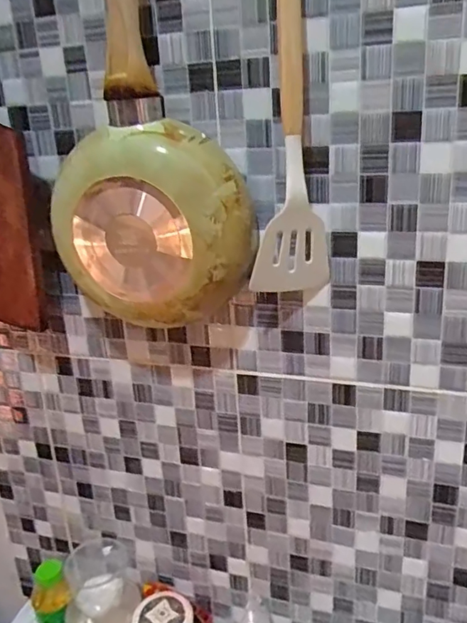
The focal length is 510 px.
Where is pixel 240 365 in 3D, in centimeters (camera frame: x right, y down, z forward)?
(0.8, 5.4, 52.9)

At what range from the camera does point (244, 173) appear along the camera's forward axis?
45.4 centimetres

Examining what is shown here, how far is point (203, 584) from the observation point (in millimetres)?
673

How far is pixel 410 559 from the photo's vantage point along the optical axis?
0.55m

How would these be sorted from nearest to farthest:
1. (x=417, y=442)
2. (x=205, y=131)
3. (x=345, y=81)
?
1. (x=345, y=81)
2. (x=205, y=131)
3. (x=417, y=442)

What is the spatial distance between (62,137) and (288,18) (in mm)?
244

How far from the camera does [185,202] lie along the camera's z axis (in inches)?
16.58

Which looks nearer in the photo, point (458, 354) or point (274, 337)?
point (458, 354)

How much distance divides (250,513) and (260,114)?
0.43m

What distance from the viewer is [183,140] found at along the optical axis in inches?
16.53

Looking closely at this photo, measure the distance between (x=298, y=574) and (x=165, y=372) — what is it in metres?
0.28

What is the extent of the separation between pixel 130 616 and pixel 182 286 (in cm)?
44.6

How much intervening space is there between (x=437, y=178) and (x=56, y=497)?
60.1 cm

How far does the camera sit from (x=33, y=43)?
1.530ft

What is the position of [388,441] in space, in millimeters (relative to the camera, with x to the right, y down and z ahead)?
(153, 127, 512)

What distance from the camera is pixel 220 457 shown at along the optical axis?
585 mm

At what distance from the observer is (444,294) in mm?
438

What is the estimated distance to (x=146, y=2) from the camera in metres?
0.42

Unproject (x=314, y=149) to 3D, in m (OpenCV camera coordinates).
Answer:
(0.069, -0.138, 0.426)

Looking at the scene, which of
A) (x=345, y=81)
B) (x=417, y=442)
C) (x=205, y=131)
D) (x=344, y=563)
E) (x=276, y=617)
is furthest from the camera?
(x=276, y=617)

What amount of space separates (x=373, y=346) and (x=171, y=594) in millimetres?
412

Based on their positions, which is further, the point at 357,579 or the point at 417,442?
the point at 357,579
